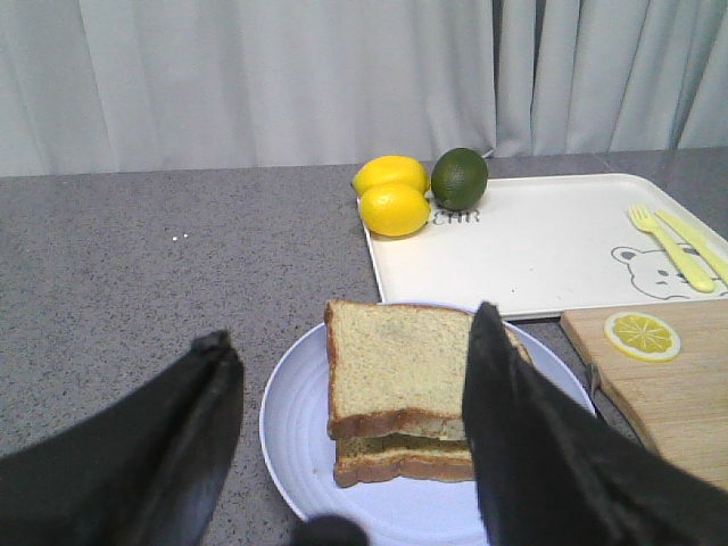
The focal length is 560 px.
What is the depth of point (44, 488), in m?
0.06
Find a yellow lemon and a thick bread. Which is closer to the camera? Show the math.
Yellow lemon: at (395, 209), depth ≈ 58.5 cm
Thick bread: at (365, 460), depth ≈ 35.2 cm
Depths: 35.2 < 58.5
Closer: thick bread
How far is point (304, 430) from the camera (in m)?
0.39
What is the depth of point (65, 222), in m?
0.64
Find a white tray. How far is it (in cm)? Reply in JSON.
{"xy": [549, 245], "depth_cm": 60.6}
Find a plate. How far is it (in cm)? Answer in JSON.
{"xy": [400, 511], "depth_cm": 34.7}
